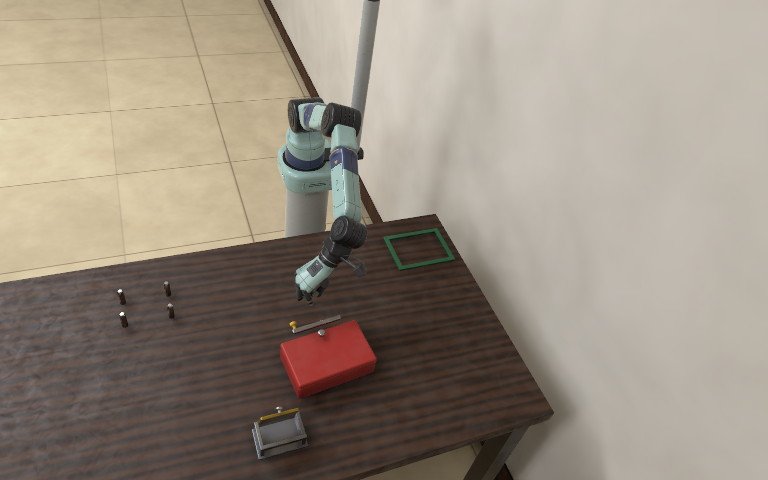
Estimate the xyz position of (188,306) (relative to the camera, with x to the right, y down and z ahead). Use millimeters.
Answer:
(-553, 188, 1653)

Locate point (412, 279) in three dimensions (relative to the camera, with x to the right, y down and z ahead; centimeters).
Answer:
(9.0, 12.5, 184.4)

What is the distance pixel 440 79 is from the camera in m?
2.203

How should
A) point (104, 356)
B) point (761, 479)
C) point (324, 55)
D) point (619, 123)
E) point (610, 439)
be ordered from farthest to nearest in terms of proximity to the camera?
point (324, 55)
point (610, 439)
point (104, 356)
point (619, 123)
point (761, 479)

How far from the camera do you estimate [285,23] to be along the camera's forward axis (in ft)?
14.076

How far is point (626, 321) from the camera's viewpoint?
1.484 m

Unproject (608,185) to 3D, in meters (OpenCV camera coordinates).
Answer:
(0.564, -0.137, 1.467)

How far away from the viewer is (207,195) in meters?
3.125

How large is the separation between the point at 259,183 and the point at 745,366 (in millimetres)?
2572

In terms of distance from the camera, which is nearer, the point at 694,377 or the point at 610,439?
the point at 694,377

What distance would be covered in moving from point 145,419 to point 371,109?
76.29 inches

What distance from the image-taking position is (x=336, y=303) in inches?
68.31

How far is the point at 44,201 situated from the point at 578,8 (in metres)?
2.660

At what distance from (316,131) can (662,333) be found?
130.4cm

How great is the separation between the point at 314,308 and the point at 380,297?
0.205 metres

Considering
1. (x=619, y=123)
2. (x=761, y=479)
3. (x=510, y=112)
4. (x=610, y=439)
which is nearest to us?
(x=761, y=479)

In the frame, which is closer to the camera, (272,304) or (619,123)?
(619,123)

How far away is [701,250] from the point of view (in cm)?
124.1

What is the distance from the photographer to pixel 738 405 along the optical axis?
121.7 centimetres

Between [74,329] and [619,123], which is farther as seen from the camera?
[74,329]

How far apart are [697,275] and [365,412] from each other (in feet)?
2.779

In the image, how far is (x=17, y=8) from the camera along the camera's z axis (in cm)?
417.8

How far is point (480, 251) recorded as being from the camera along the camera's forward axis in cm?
212.7
